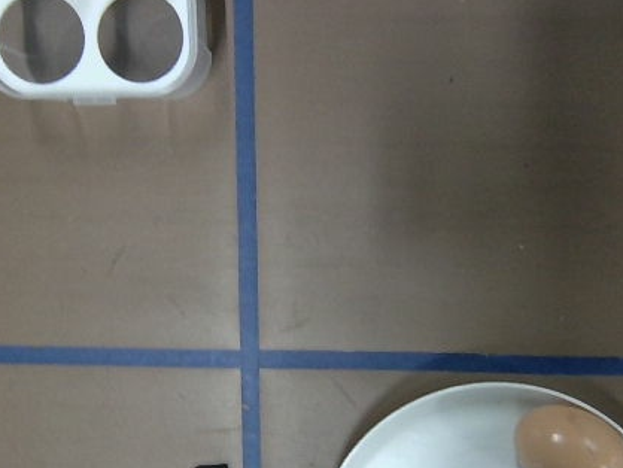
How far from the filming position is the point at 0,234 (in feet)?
1.260

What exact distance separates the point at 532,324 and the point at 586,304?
0.095 feet

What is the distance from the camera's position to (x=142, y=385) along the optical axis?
1.249ft

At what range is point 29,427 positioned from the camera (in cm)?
39.2

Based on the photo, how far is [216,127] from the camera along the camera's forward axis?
1.188ft

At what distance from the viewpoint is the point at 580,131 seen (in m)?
0.336

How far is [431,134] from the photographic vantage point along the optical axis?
0.347 metres

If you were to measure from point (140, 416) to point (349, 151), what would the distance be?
18.3 cm

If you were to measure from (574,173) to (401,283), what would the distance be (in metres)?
0.104

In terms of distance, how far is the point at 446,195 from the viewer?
349mm

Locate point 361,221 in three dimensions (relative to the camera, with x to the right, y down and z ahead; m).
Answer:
(0.026, -0.007, 0.356)

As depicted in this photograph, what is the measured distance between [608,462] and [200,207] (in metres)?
0.244

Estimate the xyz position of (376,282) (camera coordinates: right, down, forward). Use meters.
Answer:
(0.034, 0.025, 0.358)

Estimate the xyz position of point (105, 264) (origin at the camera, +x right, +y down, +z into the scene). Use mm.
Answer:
(-109, 16, 377)

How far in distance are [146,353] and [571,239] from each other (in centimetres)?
23.2

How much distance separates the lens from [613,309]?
341 millimetres

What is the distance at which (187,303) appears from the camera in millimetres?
373

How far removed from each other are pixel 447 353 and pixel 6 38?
0.914ft
